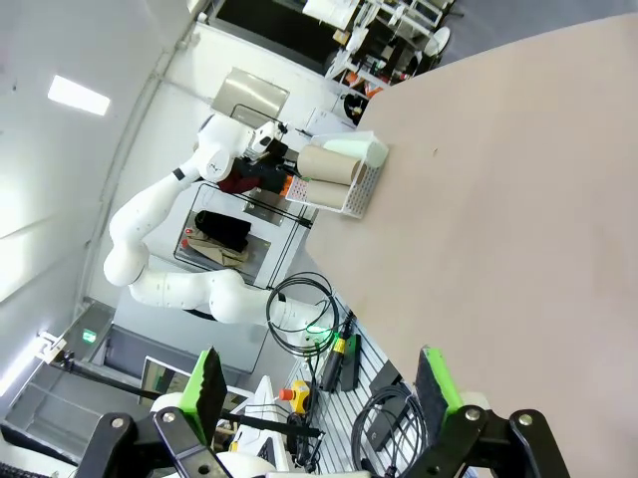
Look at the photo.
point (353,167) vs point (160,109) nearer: point (353,167)
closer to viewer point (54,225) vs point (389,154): point (389,154)
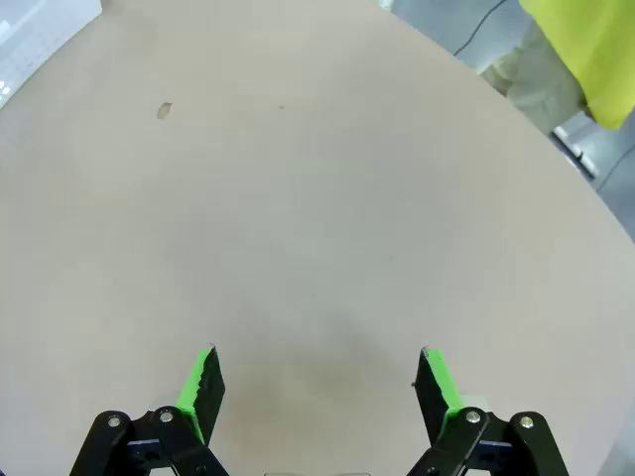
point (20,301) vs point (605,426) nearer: point (20,301)
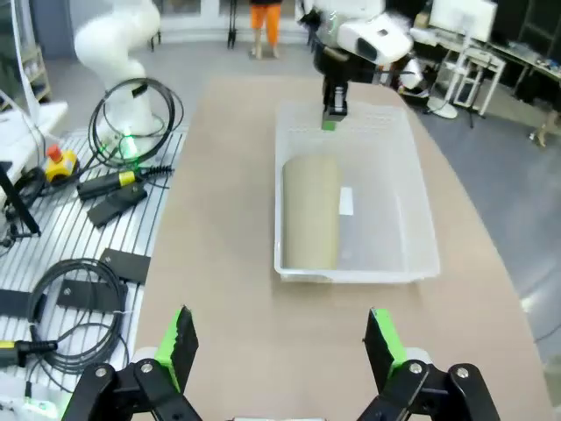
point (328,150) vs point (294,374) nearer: point (294,374)
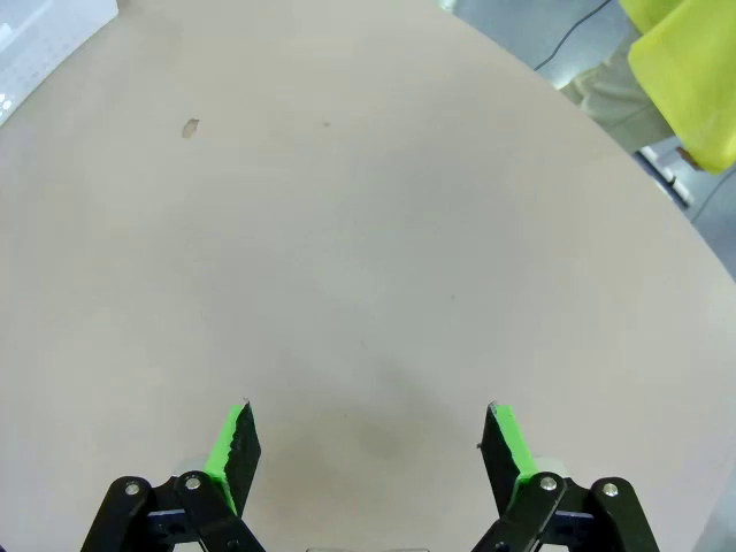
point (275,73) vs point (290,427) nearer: point (290,427)
